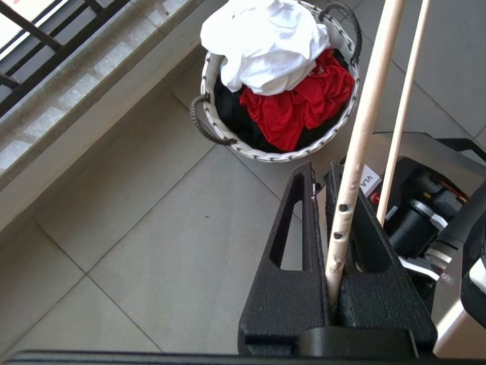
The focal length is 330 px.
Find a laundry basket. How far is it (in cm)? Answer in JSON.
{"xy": [341, 42], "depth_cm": 77.4}
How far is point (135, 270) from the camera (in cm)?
104.4
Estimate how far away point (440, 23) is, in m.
1.116
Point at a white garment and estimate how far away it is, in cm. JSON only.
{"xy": [267, 34], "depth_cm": 65.3}
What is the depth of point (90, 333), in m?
1.029
